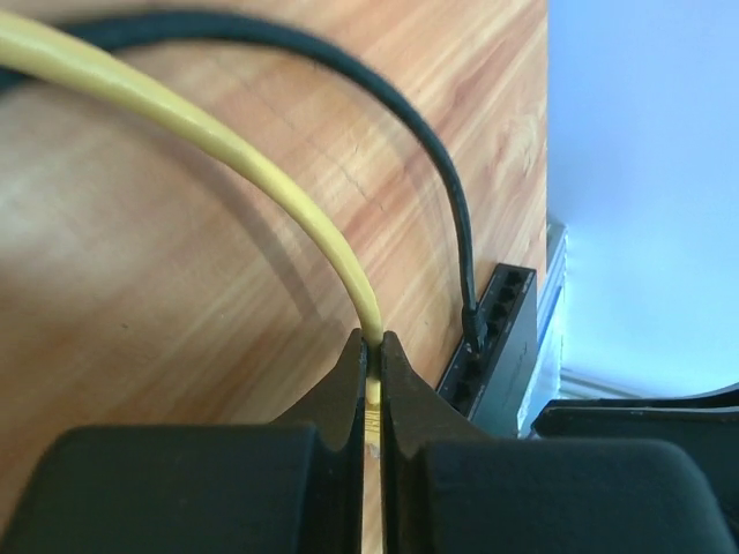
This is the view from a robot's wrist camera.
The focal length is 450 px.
**Which one is more distant from the lens: the spot at pixel <387, 163> or the spot at pixel <568, 245>?**
spot at pixel <568, 245>

**Give the depth of the spot at pixel <94, 152> relative to the camera. I need it in millimetres. Digits only.**
76

**Which is closer: the spot at pixel <177, 309>, the spot at pixel <713, 412>?**
spot at pixel <177, 309>

**Is the spot at pixel <625, 257> nearer than 300 millimeters to the camera or not? Answer yes or no.**
no

